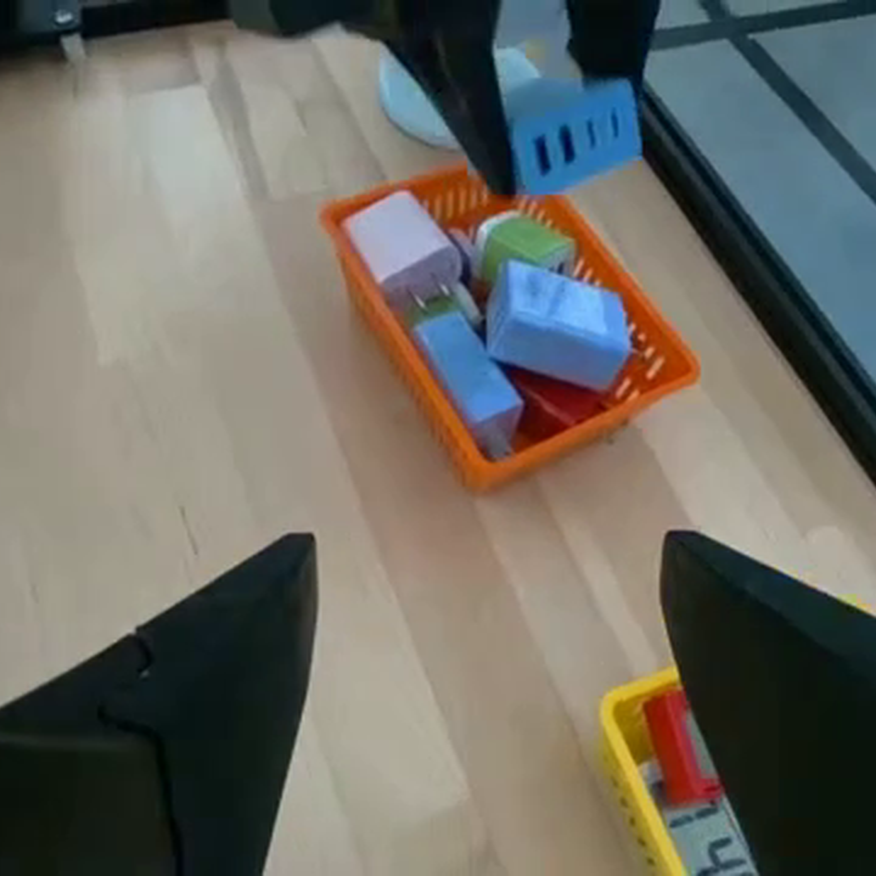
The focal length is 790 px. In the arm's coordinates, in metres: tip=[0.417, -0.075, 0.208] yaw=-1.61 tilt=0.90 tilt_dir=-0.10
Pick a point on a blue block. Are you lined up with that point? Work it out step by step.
Blue block: at (570, 120)
Where the gripper would land if lowered vertically: (405, 783)
Offset right in the picture ≈ 0.043 m
Offset up in the picture ≈ 0.188 m
Picture right, in the arm's axes = (cos(yaw), sin(yaw)) = (cos(-1.61), sin(-1.61)) = (-0.039, -0.999)
Picture up, in the arm's axes = (-sin(yaw), cos(yaw)) = (0.999, -0.039)
Move = offset right × picture right + offset up × picture up = 0.043 × (-0.039, -0.999) + 0.188 × (0.999, -0.039) = (0.186, -0.050) m
New position = tip + move = (0.417, -0.075) + (0.186, -0.050) = (0.603, -0.125) m
Length of the move = √(0.186² + (-0.050)²) = 0.193 m
Lined up (within 0.02 m)? 0.193 ≥ 0.02, so no
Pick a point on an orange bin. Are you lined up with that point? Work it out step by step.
Orange bin: at (453, 193)
Where the gripper would land if lowered vertically: (405, 783)
Offset right in the picture ≈ 0.016 m
Offset up in the picture ≈ 0.268 m
Picture right, in the arm's axes = (cos(yaw), sin(yaw)) = (cos(-1.61), sin(-1.61)) = (-0.039, -0.999)
Picture up, in the arm's axes = (-sin(yaw), cos(yaw)) = (0.999, -0.039)
Move = offset right × picture right + offset up × picture up = 0.016 × (-0.039, -0.999) + 0.268 × (0.999, -0.039) = (0.267, -0.026) m
New position = tip + move = (0.417, -0.075) + (0.267, -0.026) = (0.684, -0.101) m
Length of the move = √(0.267² + (-0.026)²) = 0.268 m
Lined up (within 0.02 m)? 0.268 ≥ 0.02, so no
